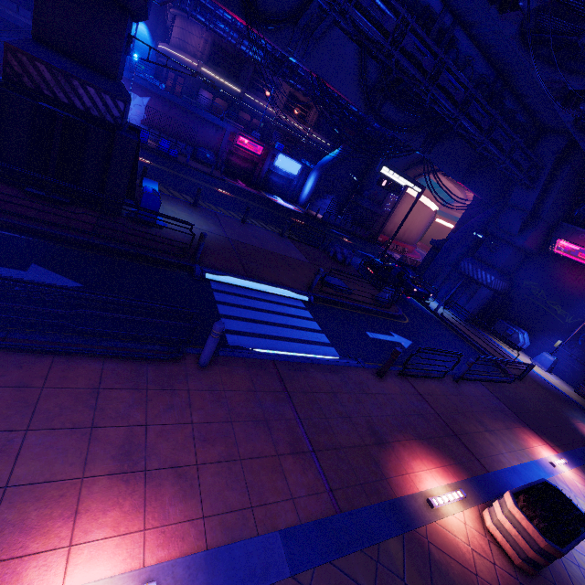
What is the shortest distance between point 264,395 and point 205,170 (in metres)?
27.1

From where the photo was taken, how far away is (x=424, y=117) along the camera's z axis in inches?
695

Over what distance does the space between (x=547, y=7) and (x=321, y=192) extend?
2914 centimetres

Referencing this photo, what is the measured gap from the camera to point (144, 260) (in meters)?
9.07

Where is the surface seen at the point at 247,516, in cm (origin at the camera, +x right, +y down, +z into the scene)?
(-62, 310, 404)

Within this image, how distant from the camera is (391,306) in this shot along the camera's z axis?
16.3m

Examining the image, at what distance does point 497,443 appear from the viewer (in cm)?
870

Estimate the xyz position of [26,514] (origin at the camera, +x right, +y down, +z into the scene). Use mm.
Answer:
(-2840, 2362, 3117)

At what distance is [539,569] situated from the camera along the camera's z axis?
5.16 m

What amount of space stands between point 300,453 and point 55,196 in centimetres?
1055

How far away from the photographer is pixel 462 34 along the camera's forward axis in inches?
534

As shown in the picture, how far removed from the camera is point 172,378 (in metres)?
5.47

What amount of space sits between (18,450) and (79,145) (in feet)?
30.2

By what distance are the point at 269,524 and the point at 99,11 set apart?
1336 cm

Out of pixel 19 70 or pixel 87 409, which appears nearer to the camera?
pixel 87 409

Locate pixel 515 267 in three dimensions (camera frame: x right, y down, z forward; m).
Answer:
(16.75, -1.89, 22.02)

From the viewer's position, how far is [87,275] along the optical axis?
7246 millimetres

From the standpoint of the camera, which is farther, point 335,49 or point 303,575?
point 335,49

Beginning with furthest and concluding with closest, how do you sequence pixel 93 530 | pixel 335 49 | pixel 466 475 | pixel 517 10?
pixel 335 49, pixel 517 10, pixel 466 475, pixel 93 530

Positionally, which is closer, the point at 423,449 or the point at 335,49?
the point at 423,449

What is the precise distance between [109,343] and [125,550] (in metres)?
3.39

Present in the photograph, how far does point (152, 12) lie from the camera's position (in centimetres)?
3841

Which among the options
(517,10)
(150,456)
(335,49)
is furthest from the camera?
(335,49)
